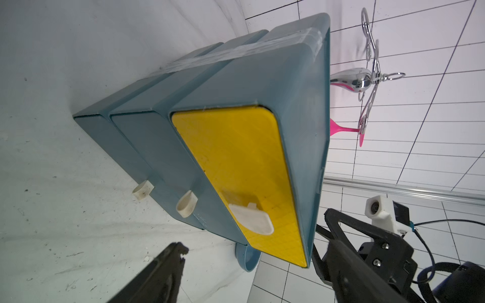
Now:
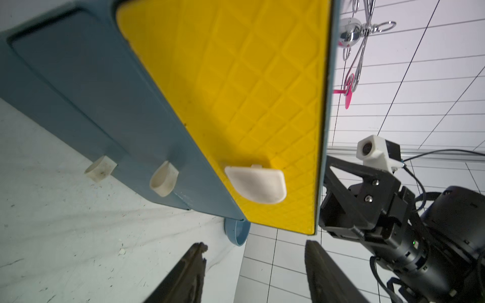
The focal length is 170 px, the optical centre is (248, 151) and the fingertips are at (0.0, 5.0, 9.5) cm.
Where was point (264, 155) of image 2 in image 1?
[256, 197]
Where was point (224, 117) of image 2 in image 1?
[229, 171]
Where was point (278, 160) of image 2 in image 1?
[266, 202]
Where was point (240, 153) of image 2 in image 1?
[240, 193]
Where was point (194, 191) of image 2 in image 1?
[208, 214]
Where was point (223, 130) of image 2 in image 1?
[228, 178]
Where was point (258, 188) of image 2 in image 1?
[252, 221]
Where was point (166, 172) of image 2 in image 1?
[188, 199]
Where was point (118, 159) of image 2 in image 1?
[155, 183]
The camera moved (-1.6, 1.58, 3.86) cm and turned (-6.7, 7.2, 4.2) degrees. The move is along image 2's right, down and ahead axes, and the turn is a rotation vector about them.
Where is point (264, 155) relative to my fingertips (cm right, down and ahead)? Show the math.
Same point in image 1: (256, 197)
Lens distortion: small
With the camera's turn undone = (256, 197) rotated by (6.7, -7.2, -4.2) degrees = (237, 176)
Parallax in x = 237 - 264 = -27 px
Pixels from centre = 237 - 248 = -11 px
Depth = (focal length * move right - pixels from centre * move ahead) / parallax = (170 * (-1.6) - (-11) * 3.86) / (-27) = (-272 - (-42.46)) / (-27) = -229.54 / (-27) = 8.5 cm
Right of the camera = (x - centre x) * depth / focal length = (264 - 248) * 8.5 / 170 = 0.8 cm
Down from the camera = (y - centre y) * depth / focal length = (155 - 151) * 8.5 / 170 = 0.2 cm
Offset = (right, down, depth) - fingertips = (0.8, 0.2, 8.5) - (0.0, 5.0, 9.5) = (0.8, -4.8, -1.0) cm
Between the fingers? no
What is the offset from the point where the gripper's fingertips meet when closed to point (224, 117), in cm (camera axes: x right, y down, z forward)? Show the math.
Same point in image 1: (229, 171)
Lens distortion: small, but non-square pixels can throw off triangulation
Depth by eye ~ 7.6 cm
Right of the camera = (x - centre x) * depth / focal length = (224 - 248) * 7.6 / 170 = -1.1 cm
Down from the camera = (y - centre y) * depth / focal length = (117 - 151) * 7.6 / 170 = -1.5 cm
Offset = (right, down, depth) - fingertips = (-1.1, -1.5, 7.6) - (0.0, 5.0, 9.5) = (-1.1, -6.5, -1.9) cm
Between the fingers? no
